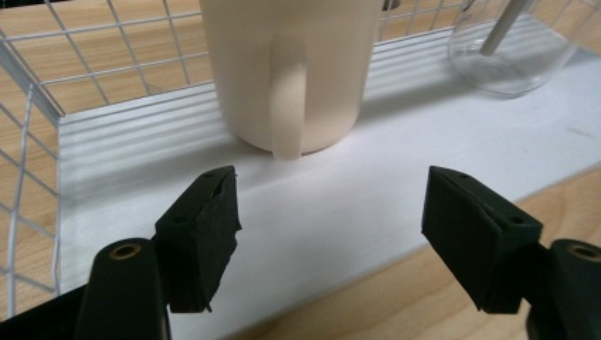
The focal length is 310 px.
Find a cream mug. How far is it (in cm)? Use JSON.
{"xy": [291, 46], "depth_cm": 10.0}
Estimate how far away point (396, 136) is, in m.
0.19
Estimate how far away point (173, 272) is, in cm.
7.0
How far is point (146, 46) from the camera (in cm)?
25.2
